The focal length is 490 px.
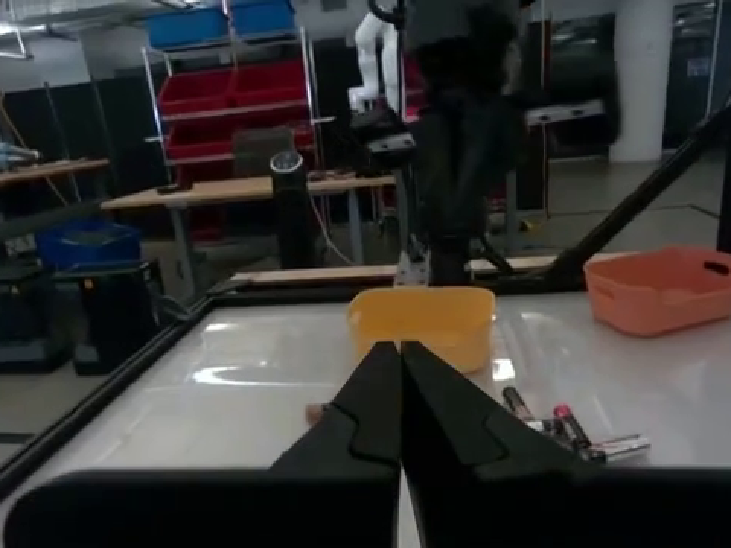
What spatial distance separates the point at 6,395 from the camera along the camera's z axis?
228.3 centimetres

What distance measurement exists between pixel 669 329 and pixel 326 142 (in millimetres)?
3420

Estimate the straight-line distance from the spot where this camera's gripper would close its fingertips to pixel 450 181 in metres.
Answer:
0.25

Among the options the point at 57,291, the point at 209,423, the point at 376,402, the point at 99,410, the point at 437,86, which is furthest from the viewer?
the point at 57,291

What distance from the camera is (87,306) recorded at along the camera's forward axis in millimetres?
2389

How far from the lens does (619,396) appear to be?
439 millimetres

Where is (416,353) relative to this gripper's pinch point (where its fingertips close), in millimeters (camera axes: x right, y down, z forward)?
(4, -4, -12)

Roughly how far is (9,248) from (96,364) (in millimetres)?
1758

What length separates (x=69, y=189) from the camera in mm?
3779

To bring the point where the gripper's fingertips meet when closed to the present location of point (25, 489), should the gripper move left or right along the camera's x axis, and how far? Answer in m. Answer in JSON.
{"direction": "left", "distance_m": 0.283}

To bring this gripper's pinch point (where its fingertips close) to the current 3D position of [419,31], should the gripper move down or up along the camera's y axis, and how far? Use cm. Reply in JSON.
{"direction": "up", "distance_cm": 17.6}

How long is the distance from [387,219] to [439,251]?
117.58 inches

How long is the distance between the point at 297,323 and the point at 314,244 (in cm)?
122.4

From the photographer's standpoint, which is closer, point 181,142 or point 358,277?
point 358,277

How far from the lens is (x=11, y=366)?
2.56 metres

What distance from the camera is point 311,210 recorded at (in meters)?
1.85

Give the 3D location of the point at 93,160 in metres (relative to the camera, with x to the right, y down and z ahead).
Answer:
(-2.237, -0.933, 3.965)

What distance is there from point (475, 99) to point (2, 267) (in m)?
3.30

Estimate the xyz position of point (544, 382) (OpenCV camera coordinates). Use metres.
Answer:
(0.169, 0.103, 0.471)

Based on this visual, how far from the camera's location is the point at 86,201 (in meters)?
3.70

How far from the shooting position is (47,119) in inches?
159.97

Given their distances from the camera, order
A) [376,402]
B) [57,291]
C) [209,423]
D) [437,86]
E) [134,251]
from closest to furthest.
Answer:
[376,402], [437,86], [209,423], [57,291], [134,251]

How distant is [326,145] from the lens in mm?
3732

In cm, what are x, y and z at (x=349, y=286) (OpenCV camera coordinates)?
(-2.6, 2.0, 77.1)

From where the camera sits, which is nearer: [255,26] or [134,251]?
[134,251]

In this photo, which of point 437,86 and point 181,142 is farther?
point 181,142

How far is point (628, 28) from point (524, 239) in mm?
2474
